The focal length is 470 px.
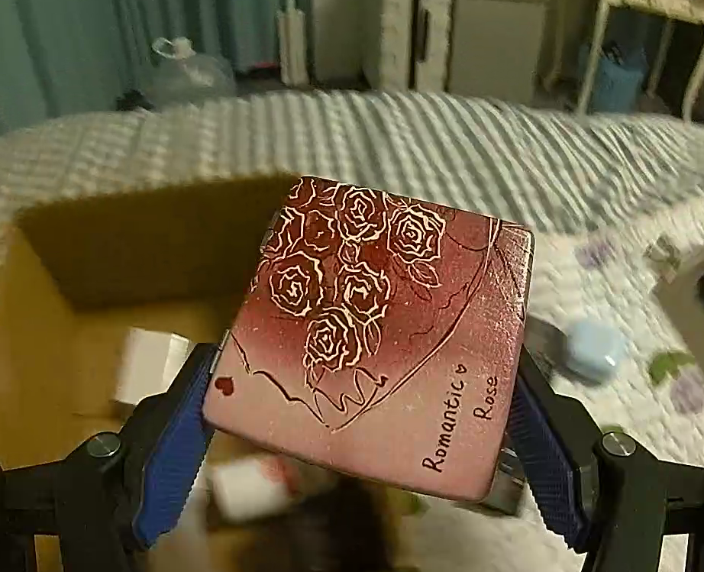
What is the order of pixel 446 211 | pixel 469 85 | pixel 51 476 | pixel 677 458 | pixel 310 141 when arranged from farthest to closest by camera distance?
pixel 469 85 > pixel 310 141 > pixel 677 458 > pixel 446 211 > pixel 51 476

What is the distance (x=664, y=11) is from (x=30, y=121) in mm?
2432

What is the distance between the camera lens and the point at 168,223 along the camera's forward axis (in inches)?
10.48

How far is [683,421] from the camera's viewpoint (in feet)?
0.944

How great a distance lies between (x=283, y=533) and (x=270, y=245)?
0.665ft

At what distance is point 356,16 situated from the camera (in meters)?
1.854

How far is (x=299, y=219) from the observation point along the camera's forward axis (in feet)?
0.380

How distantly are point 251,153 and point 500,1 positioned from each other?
1580 mm

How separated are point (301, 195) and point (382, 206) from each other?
0.068 ft

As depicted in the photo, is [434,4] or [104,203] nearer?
[104,203]

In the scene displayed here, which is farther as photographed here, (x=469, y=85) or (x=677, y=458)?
(x=469, y=85)

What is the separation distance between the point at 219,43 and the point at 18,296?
210.0cm

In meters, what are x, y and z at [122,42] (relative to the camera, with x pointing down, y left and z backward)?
(-1.097, 1.081, -1.780)

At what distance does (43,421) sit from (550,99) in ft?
7.369

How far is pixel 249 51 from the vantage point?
198.5 centimetres

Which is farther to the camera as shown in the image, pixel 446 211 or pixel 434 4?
pixel 434 4

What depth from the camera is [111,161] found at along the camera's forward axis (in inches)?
16.49

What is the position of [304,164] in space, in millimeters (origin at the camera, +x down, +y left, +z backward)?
(-107, 43, -405)

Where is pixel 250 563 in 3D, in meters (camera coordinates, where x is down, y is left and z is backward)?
(0.161, 0.058, -0.233)

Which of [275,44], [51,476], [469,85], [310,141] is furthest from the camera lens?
[275,44]

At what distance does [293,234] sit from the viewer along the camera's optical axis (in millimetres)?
115

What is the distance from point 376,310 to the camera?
0.350ft

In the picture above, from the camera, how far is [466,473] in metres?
0.093
